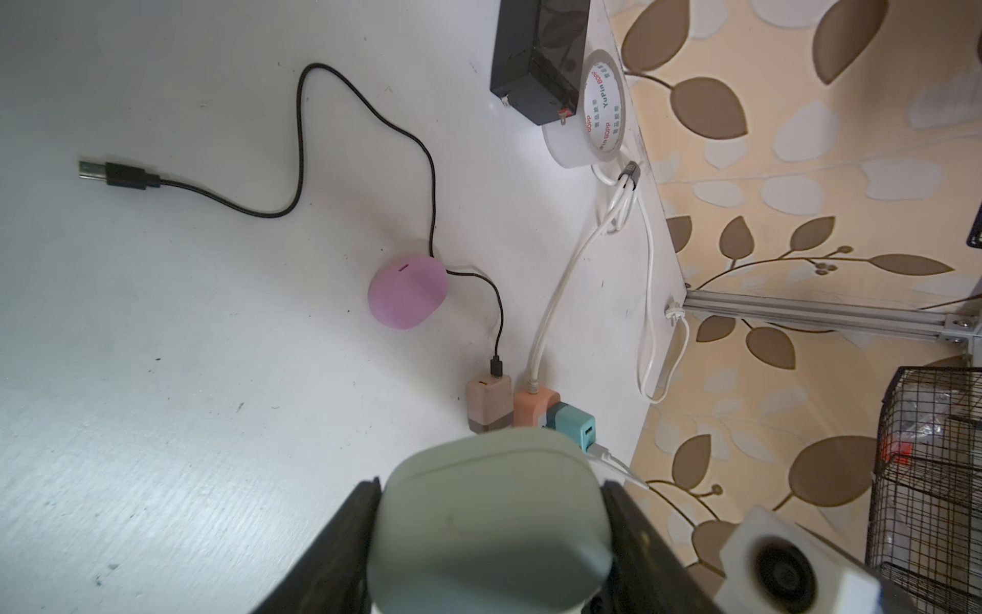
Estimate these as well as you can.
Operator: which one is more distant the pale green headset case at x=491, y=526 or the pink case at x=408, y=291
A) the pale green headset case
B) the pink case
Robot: B
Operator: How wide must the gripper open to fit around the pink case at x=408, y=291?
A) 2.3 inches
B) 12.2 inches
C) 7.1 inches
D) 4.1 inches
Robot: A
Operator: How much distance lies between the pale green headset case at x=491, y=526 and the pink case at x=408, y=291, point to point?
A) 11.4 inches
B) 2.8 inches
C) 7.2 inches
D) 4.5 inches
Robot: C
